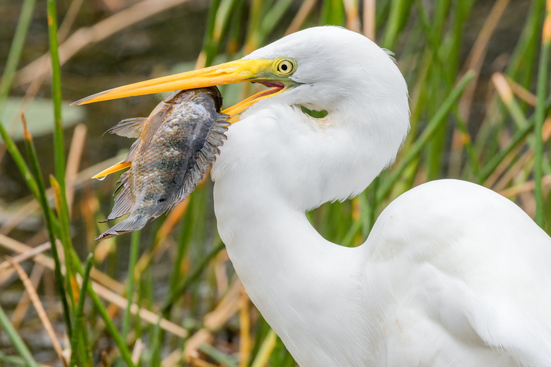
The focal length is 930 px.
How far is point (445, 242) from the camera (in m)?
0.546
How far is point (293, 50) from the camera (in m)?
0.555
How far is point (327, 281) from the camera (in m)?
0.560
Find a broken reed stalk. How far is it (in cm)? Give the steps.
Location: (48, 222)
Opposite edges: (22, 113), (70, 336)
Span in pixels = sqrt((70 - 22)^2 + (336 - 113)^2) = 228 px
Physical span: about 15.0 cm
Depth = focal length * physical span / span in pixels = 930 * 15.0 / 228 = 61.2 cm
